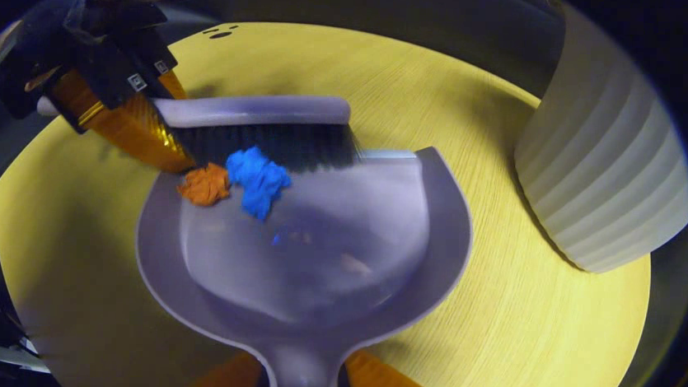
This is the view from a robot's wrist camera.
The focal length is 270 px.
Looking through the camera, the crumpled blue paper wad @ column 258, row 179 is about 0.175 metres away.
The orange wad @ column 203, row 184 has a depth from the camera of 0.173 metres.
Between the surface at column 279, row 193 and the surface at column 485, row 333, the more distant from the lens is the surface at column 279, row 193.
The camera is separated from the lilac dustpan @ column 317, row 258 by 0.167 metres.
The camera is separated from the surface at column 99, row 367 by 0.089 metres.
